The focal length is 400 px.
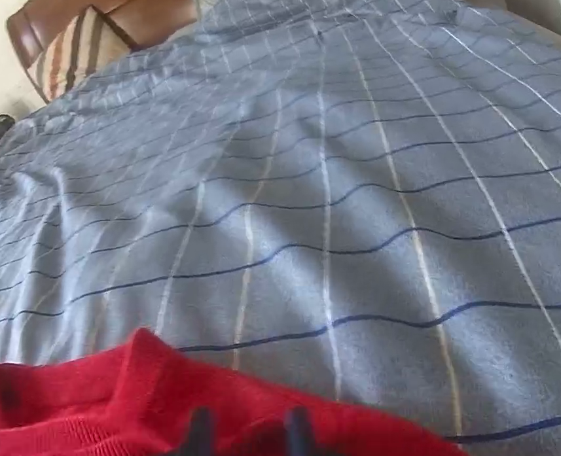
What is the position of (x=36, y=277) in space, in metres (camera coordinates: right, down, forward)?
(-0.220, 0.035, 0.316)

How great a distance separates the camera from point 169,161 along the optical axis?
41.0 cm

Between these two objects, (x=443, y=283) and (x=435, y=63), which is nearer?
(x=443, y=283)

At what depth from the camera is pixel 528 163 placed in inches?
8.21

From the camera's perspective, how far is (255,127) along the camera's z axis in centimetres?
39.1

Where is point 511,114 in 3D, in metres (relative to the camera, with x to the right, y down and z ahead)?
(0.174, -0.095, 0.263)

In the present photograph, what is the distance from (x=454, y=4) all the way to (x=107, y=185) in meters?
0.672

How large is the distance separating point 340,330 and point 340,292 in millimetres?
21

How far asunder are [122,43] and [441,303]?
64.05 inches

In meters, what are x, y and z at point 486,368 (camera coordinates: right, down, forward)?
(0.073, 0.045, 0.122)

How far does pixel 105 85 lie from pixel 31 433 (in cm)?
104.8

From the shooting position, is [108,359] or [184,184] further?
[184,184]

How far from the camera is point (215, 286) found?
20.8 centimetres

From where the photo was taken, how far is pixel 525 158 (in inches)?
8.40

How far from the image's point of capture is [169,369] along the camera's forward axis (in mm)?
157

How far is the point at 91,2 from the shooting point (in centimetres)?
131.5

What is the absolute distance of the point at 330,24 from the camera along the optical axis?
2.385ft

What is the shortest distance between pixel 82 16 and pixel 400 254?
1.659 meters

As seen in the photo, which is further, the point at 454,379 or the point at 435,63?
the point at 435,63

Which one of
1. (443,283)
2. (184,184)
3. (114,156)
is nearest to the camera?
(443,283)

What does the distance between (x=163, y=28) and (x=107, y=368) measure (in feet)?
4.926

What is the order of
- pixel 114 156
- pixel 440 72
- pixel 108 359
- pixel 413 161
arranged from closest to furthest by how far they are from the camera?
pixel 108 359 < pixel 413 161 < pixel 440 72 < pixel 114 156

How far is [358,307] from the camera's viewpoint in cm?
16.2
